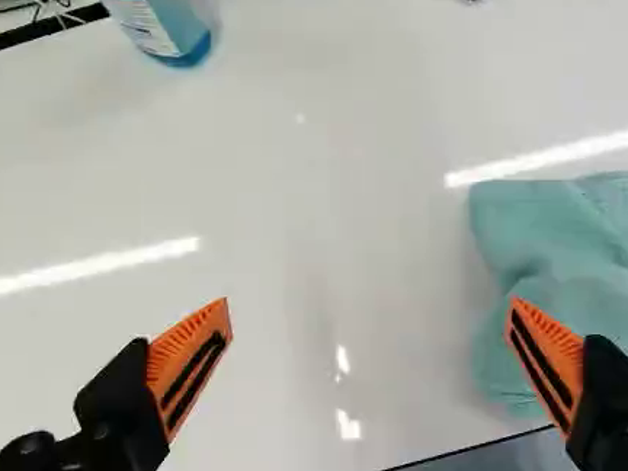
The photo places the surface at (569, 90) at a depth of 33.3 cm.
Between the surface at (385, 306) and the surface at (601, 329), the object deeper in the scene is the surface at (385, 306).
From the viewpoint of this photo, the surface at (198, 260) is 36.2 cm away.
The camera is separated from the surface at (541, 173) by 31.3 cm.
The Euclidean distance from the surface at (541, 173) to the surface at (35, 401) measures 52.3 cm.
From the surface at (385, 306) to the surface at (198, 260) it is 18.9 cm.
